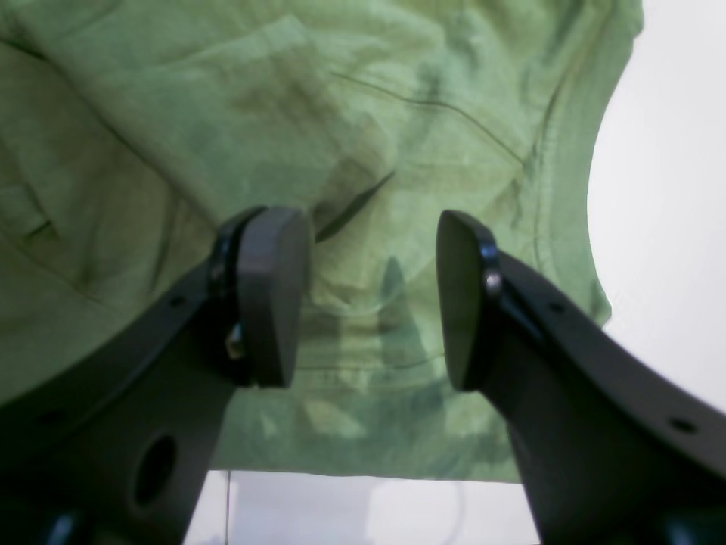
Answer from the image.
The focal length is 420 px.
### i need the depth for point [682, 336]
9.3 in.

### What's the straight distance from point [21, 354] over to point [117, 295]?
1.4 in.

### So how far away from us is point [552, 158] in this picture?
7.9 in.

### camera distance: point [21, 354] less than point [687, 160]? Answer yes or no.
Yes.

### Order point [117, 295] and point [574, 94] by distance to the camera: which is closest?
Point [117, 295].

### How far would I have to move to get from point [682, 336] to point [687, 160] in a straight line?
3.9 in.

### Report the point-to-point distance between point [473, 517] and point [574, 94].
8.9 in.

